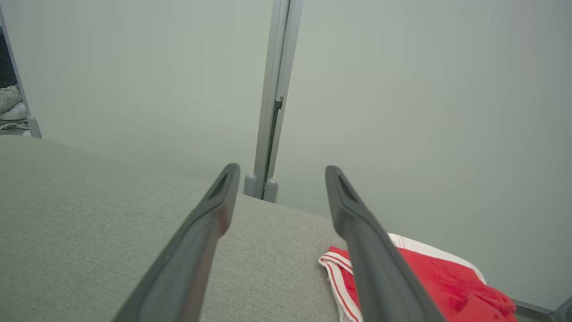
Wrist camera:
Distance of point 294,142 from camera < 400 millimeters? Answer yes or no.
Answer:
no
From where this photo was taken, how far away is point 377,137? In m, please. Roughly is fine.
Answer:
Roughly 0.57 meters.
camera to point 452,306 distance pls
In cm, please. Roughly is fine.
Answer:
Depth: 19 centimeters.
